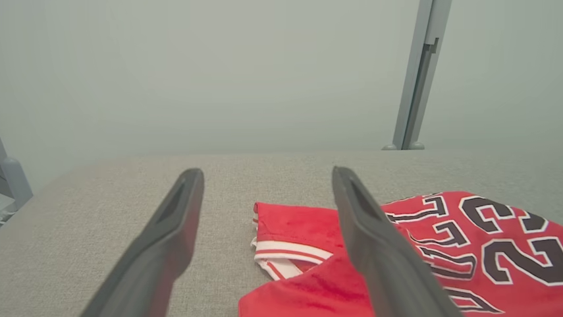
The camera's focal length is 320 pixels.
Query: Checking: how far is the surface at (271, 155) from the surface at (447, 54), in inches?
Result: 20.7in.
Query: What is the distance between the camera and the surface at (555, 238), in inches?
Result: 11.5in.
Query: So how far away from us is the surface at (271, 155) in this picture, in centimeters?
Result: 51.9cm.
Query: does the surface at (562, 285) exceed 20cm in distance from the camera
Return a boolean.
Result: True
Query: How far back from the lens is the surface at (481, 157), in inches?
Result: 20.1in.
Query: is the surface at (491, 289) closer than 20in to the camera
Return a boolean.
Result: True
